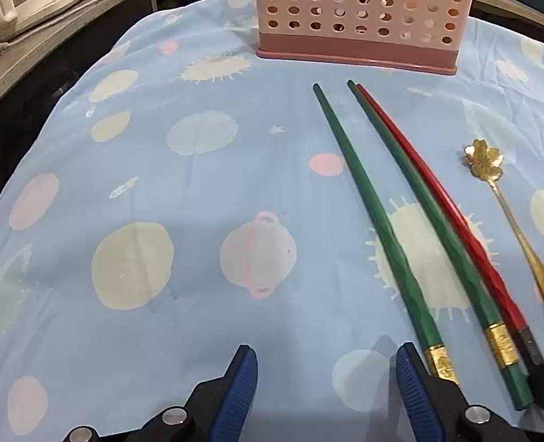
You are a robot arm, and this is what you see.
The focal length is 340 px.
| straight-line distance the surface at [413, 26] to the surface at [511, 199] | 17 cm. |
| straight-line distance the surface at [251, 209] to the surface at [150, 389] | 10 cm. |
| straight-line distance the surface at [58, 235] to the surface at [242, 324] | 13 cm. |
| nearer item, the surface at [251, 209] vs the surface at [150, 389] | The surface at [150, 389]. |
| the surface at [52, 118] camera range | 28 cm. |
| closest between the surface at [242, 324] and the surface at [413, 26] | The surface at [242, 324]. |
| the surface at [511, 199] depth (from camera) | 16 cm. |
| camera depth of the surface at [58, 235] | 17 cm. |
